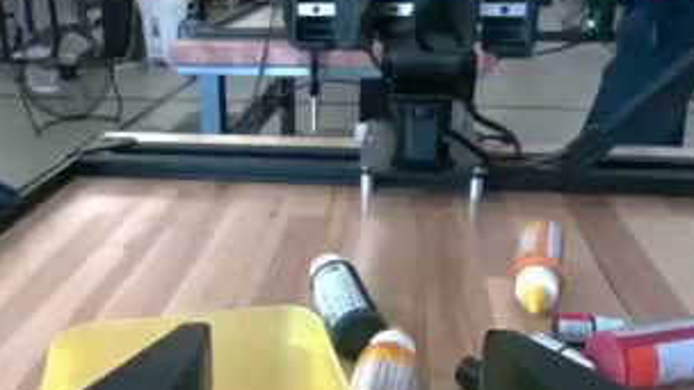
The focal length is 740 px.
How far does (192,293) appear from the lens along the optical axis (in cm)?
53.6

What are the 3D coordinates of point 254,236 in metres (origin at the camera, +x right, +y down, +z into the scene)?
(-0.081, 0.036, 0.639)

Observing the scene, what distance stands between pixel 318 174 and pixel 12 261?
316mm

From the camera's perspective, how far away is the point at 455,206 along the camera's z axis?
0.711 meters

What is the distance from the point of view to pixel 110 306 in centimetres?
51.1

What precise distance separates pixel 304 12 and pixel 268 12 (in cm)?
163.1

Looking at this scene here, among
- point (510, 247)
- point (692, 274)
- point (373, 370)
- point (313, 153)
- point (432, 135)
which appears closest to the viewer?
point (373, 370)

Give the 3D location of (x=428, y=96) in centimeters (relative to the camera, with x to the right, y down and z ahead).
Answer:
(7.6, -9.3, 72.7)

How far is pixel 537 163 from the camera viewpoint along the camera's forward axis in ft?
2.495

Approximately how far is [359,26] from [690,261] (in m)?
0.315

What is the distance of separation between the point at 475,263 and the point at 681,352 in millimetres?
194

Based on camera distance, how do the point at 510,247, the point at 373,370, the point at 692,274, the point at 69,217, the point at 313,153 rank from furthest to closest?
the point at 313,153
the point at 69,217
the point at 510,247
the point at 692,274
the point at 373,370

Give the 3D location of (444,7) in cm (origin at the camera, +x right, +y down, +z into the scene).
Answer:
(6.9, -13.5, 55.3)

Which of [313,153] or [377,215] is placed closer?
[377,215]

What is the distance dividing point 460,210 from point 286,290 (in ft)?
0.738

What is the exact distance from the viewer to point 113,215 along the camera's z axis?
68.6 cm

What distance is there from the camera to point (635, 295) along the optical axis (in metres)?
0.539

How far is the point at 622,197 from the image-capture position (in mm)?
741

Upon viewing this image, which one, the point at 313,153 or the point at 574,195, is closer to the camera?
the point at 574,195

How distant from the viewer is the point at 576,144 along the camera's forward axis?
755mm

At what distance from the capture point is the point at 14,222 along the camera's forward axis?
660 millimetres

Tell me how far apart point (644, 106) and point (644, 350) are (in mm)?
373

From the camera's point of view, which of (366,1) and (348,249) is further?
(348,249)
